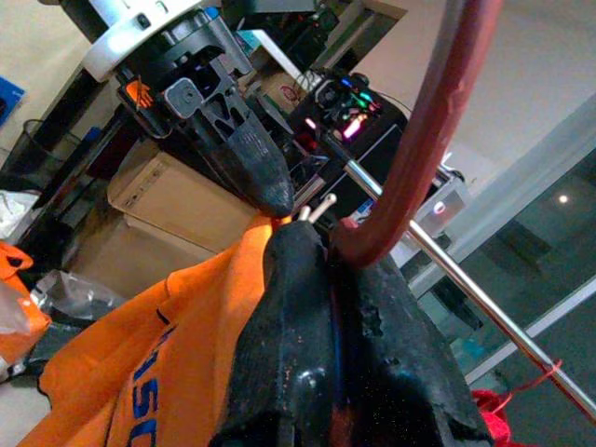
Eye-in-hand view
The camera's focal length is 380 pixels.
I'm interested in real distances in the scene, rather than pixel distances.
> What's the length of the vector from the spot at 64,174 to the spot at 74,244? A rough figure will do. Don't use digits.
Twenty-five centimetres.
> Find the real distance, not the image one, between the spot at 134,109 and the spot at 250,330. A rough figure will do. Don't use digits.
Fifteen centimetres.
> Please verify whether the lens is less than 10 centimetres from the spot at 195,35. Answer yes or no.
No.
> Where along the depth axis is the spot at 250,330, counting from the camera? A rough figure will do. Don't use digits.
Six centimetres.
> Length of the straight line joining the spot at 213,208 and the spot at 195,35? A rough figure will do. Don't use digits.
Ninety-three centimetres.
